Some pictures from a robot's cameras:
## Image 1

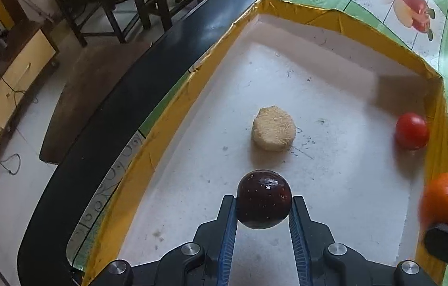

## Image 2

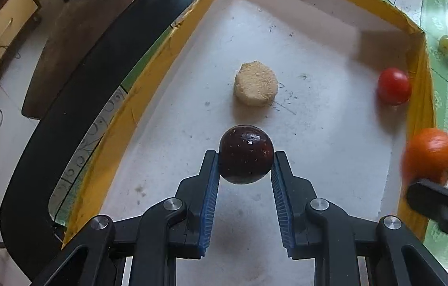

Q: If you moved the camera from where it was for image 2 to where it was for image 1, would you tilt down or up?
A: Up
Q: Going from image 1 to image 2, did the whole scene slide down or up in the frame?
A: Up
